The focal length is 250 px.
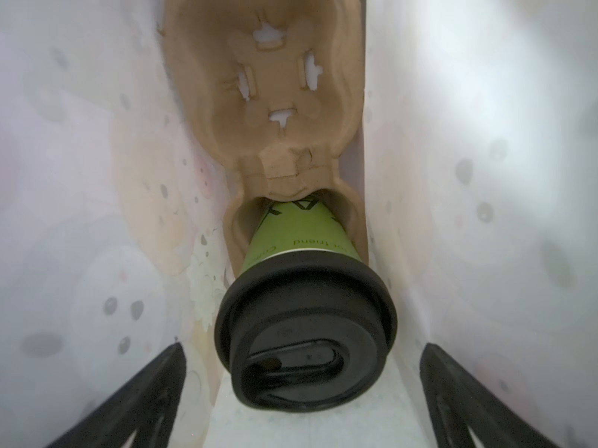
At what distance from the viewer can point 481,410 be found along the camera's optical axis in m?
0.063

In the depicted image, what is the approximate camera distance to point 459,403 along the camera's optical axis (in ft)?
0.233

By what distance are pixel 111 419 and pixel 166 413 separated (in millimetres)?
30

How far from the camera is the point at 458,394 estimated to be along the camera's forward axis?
0.071 metres

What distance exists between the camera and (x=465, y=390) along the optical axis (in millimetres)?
69

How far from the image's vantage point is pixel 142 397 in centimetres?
8.2

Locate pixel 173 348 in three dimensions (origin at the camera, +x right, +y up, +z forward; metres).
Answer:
(-0.048, -0.044, 0.098)

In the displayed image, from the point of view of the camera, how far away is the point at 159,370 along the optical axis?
8.9 centimetres

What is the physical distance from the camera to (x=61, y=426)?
0.076 metres

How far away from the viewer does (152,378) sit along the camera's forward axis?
85 millimetres

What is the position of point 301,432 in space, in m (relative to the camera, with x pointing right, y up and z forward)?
(0.001, -0.118, 0.157)

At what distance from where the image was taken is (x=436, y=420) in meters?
0.084

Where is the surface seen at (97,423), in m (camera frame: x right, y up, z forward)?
(-0.052, -0.048, 0.067)
